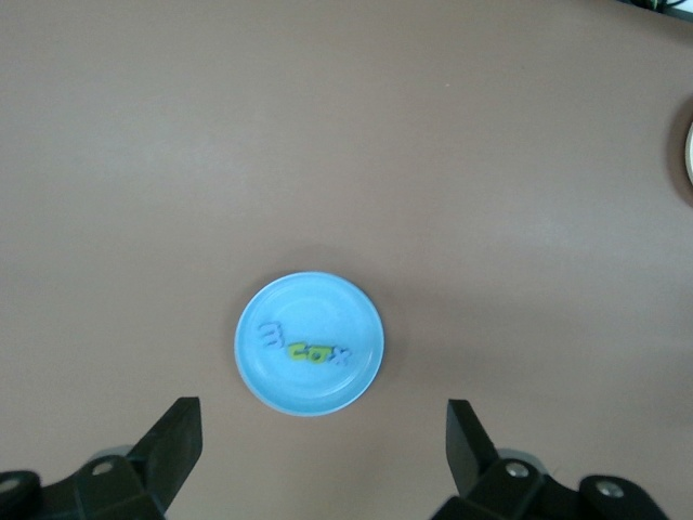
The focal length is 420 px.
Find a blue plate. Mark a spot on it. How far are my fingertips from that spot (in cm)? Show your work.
Where the fingertips would meet: pixel (323, 423), depth ~ 16.4 cm
Blue plate: pixel (309, 333), depth ~ 58.5 cm
Forward = object depth - fingertip depth = 58.5 - 16.4 = 42.1 cm
Right of the fingertips ~ -4.6 cm
Down from the fingertips ~ 3.3 cm
Straight-line distance = sqrt(forward**2 + right**2 + down**2) = sqrt(42.1**2 + (-4.6)**2 + 3.3**2) = 42.5 cm
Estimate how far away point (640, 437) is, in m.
0.649
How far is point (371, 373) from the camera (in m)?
0.580
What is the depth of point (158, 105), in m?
0.541
